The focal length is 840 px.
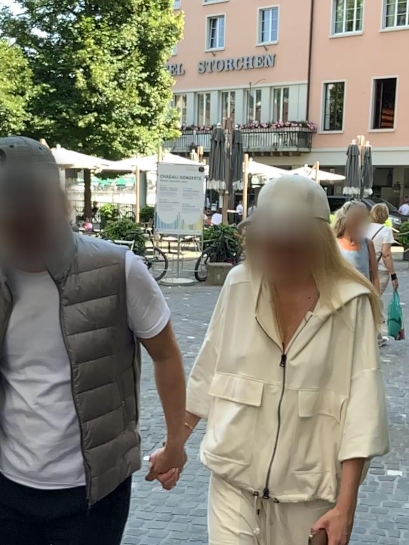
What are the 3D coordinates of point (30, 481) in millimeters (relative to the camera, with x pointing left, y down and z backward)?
(437, 527, -2103)

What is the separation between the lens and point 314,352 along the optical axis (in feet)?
6.90

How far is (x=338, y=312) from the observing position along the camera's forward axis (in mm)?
2107

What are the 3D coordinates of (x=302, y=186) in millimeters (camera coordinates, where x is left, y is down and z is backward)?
(-236, -205, -2033)

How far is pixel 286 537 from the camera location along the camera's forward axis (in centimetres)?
215

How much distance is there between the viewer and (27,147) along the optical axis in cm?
186

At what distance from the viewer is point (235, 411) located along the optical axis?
2.18 meters

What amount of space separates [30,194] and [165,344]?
52cm

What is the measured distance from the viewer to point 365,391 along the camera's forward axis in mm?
2072

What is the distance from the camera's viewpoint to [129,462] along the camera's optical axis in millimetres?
2085

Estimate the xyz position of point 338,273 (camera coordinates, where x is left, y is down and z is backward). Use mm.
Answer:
(-341, 3, -2144)

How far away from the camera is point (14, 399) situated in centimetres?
207

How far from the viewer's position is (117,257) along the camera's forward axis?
79.7 inches

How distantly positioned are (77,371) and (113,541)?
47 cm
